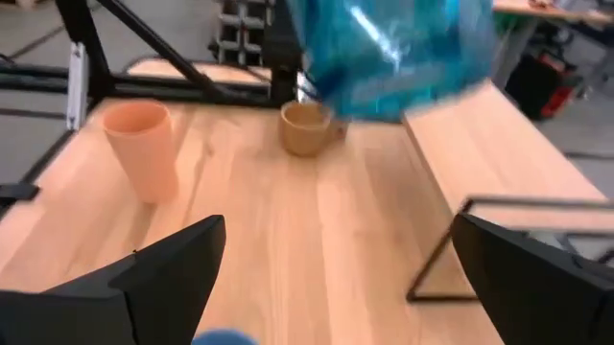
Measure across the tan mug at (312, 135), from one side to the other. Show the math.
Physical size ~ 9.6 cm
Edge pixels: (312, 103), (312, 155)
Apparent size = 155 - 103 = 52 px
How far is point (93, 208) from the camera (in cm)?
42.6
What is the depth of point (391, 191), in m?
0.521
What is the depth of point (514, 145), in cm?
39.9
